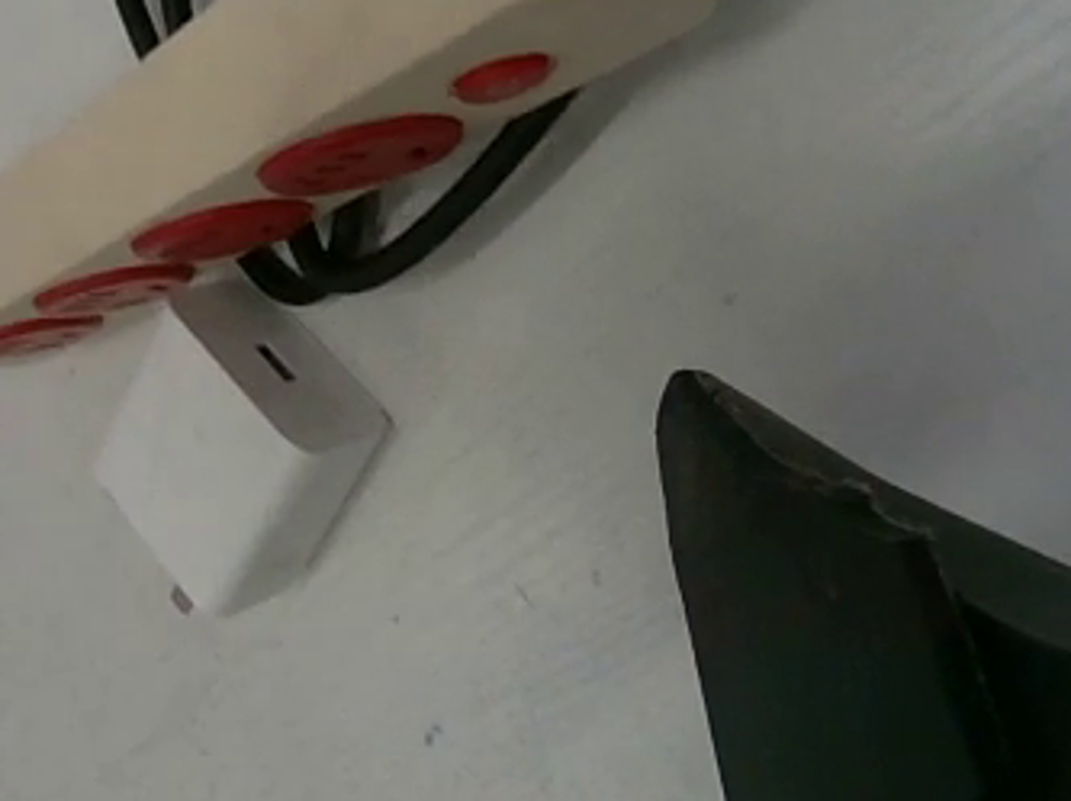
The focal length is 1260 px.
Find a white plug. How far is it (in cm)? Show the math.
Location: (239, 442)
Endpoints: (161, 561), (305, 328)
Size in the image = sqrt((305 - 161)**2 + (561 - 328)**2) = 274 px
Actual size ~ 6.3 cm
Distance = focal length * actual size / size in the image = 1260 * 6.3 / 274 = 29.0 cm
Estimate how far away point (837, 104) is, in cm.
21.1
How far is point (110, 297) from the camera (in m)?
0.282
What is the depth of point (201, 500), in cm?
28.1
